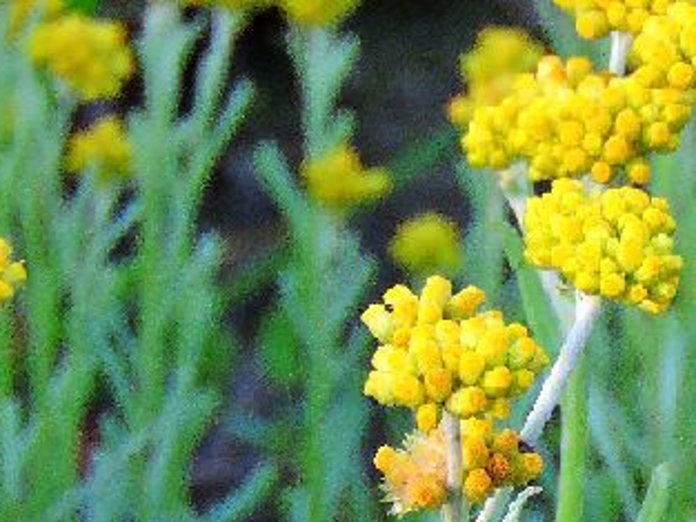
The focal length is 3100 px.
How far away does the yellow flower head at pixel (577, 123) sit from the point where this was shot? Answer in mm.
about 288 millimeters
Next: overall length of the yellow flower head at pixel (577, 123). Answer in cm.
about 2.1 centimeters
